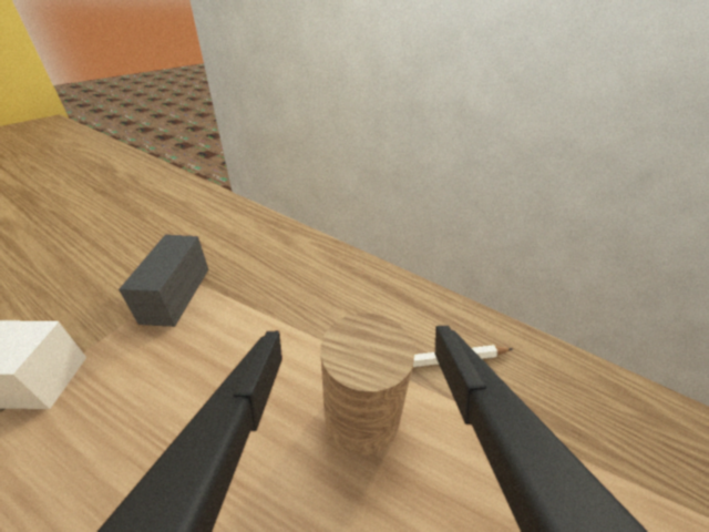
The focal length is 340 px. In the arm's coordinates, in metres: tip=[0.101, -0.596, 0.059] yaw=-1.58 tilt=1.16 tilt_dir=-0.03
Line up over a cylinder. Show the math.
Cylinder: at (365, 381)
Where the gripper would land if it went straight down: (355, 384)
Offset right in the image ~ 0.004 m
Offset up in the image ~ 0.001 m
Image right, in the arm's axes = (cos(yaw), sin(yaw)) = (cos(-1.58), sin(-1.58)) = (-0.009, -1.000)
Image up, in the arm's axes = (-sin(yaw), cos(yaw)) = (1.000, -0.009)
Move = offset right * image right + offset up * image up = 0.004 * (-0.009, -1.000) + 0.001 * (1.000, -0.009) = (0.001, -0.004) m
Goal = tip + move = (0.101, -0.596) + (0.001, -0.004) = (0.102, -0.600) m
Length of the move = sqrt(0.001**2 + (-0.004)**2) = 0.004 m
Lined up before moving (within 0.02 m)? 0.004 < 0.02, so yes
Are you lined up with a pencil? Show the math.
Pencil: at (482, 351)
Where the gripper would land if it went straight down: (355, 384)
Offset right in the image ~ 0.097 m
Offset up in the image ~ 0.065 m
Image right, in the arm's axes = (cos(yaw), sin(yaw)) = (cos(-1.58), sin(-1.58)) = (-0.009, -1.000)
Image up, in the arm's axes = (-sin(yaw), cos(yaw)) = (1.000, -0.009)
Move = offset right * image right + offset up * image up = 0.097 * (-0.009, -1.000) + 0.065 * (1.000, -0.009) = (0.064, -0.098) m
Goal = tip + move = (0.101, -0.596) + (0.064, -0.098) = (0.165, -0.694) m
Length of the move = sqrt(0.064**2 + (-0.098)**2) = 0.117 m
Lined up (within 0.02 m)? 0.117 >= 0.02, so no
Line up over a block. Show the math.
Block: at (165, 280)
Where the gripper would land if it went straight down: (355, 384)
Offset right in the image ~ -0.139 m
Offset up in the image ~ 0.105 m
Image right, in the arm's axes = (cos(yaw), sin(yaw)) = (cos(-1.58), sin(-1.58)) = (-0.009, -1.000)
Image up, in the arm's axes = (-sin(yaw), cos(yaw)) = (1.000, -0.009)
Move = offset right * image right + offset up * image up = -0.139 * (-0.009, -1.000) + 0.105 * (1.000, -0.009) = (0.106, 0.138) m
Goal = tip + move = (0.101, -0.596) + (0.106, 0.138) = (0.207, -0.458) m
Length of the move = sqrt(0.106**2 + 0.138**2) = 0.174 m
Lined up before moving (within 0.02 m)? 0.174 >= 0.02, so no
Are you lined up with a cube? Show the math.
Cube: at (36, 364)
Where the gripper would land if it went straight down: (355, 384)
Offset right in the image ~ -0.192 m
Offset up in the image ~ 0.038 m
Image right, in the arm's axes = (cos(yaw), sin(yaw)) = (cos(-1.58), sin(-1.58)) = (-0.009, -1.000)
Image up, in the arm's axes = (-sin(yaw), cos(yaw)) = (1.000, -0.009)
Move = offset right * image right + offset up * image up = -0.192 * (-0.009, -1.000) + 0.038 * (1.000, -0.009) = (0.040, 0.192) m
Goal = tip + move = (0.101, -0.596) + (0.040, 0.192) = (0.141, -0.404) m
Length of the move = sqrt(0.040**2 + 0.192**2) = 0.196 m
Lined up (within 0.02 m)? 0.196 >= 0.02, so no
